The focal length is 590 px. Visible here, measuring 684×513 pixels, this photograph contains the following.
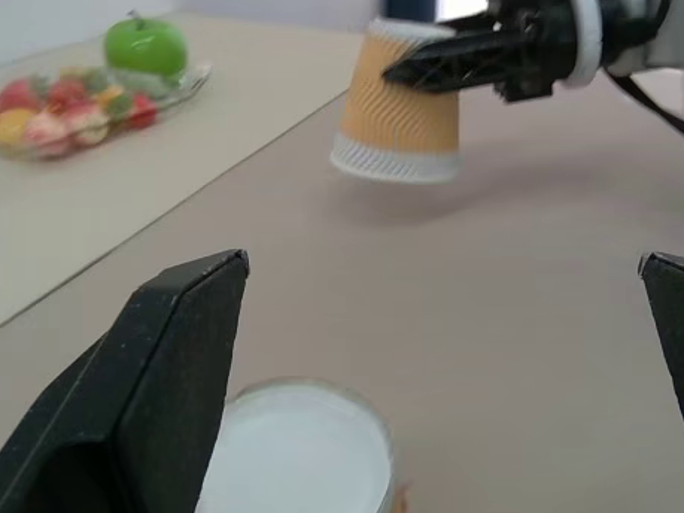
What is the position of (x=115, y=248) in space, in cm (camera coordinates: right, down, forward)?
(-13.8, -0.5, 37.1)

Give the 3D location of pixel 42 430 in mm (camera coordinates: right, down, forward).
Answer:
(-30, 17, 62)

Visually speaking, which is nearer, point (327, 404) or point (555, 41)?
point (327, 404)

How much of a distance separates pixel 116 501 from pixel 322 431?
8.7 cm

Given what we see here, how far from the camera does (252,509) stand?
5.17 inches

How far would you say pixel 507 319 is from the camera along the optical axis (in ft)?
0.980

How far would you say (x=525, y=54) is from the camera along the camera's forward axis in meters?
0.324

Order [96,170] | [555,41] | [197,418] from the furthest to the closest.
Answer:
[96,170] > [555,41] > [197,418]

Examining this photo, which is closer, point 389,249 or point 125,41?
point 389,249

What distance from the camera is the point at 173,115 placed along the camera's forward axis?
552 mm

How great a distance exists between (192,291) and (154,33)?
0.559 m

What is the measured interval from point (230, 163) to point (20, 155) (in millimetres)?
162

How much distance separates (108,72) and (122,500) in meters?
0.563

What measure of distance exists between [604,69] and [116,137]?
38.9 centimetres

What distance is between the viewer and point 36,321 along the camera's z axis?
0.315 m

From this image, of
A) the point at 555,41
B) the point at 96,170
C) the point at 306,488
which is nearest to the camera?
the point at 306,488

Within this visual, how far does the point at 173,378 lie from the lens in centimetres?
7.2

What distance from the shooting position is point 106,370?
0.067 meters

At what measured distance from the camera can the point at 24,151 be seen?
46.4 cm

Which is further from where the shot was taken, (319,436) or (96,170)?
(96,170)

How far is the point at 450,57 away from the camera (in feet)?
1.043

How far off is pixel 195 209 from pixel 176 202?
1.9 centimetres

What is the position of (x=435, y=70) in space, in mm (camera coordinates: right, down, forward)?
(53, -105, 326)
